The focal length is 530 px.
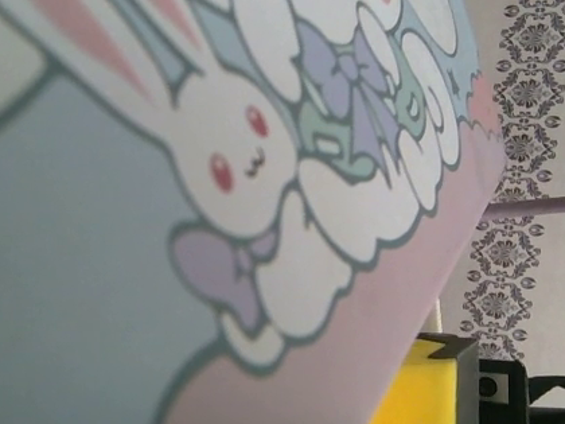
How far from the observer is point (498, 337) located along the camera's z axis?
0.63 metres

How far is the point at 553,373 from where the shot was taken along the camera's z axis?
61.6 centimetres

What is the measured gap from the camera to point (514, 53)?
2.056 ft

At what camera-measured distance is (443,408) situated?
10.3cm

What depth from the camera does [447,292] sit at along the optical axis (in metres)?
0.64

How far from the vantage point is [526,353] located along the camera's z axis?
0.62 meters

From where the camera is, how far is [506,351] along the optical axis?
2.057 feet

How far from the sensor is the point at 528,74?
62.3 centimetres
